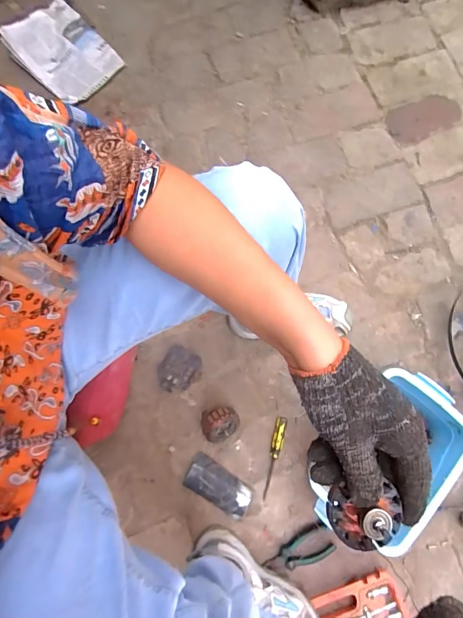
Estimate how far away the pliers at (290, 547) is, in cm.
71.5
